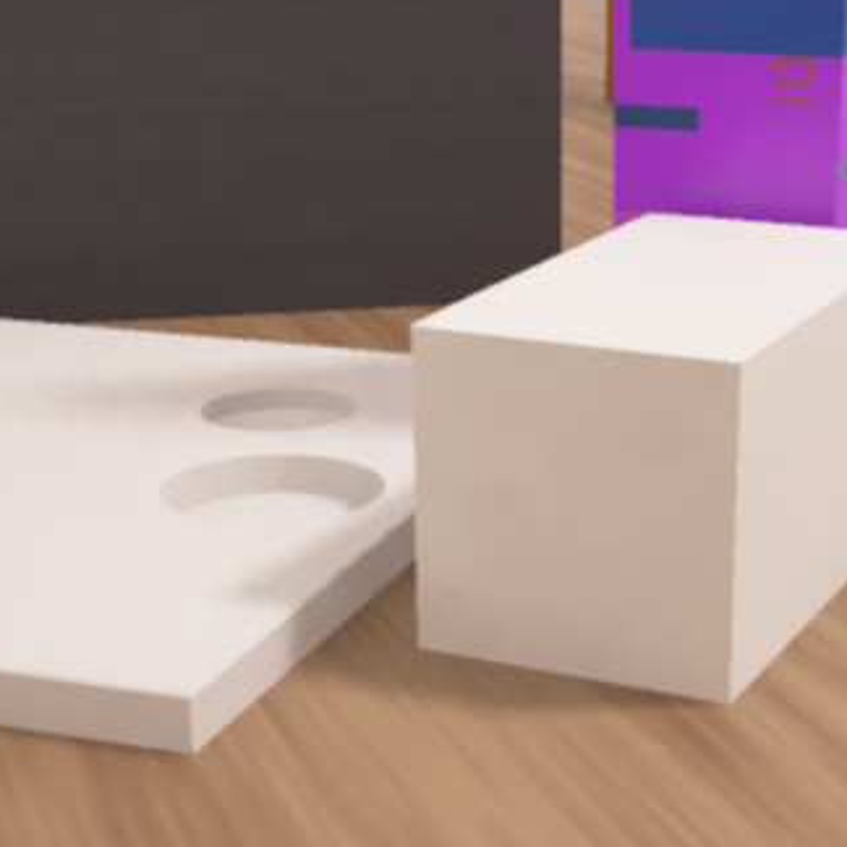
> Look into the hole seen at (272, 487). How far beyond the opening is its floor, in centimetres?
0.7
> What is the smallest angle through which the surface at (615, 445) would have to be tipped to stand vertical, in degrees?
0
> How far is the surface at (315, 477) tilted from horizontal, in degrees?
90
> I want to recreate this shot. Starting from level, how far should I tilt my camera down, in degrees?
16
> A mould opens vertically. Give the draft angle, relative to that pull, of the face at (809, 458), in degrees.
0
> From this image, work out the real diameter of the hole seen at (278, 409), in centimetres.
3.0
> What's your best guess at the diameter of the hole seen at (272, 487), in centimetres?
3.8
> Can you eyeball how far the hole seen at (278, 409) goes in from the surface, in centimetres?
0.4
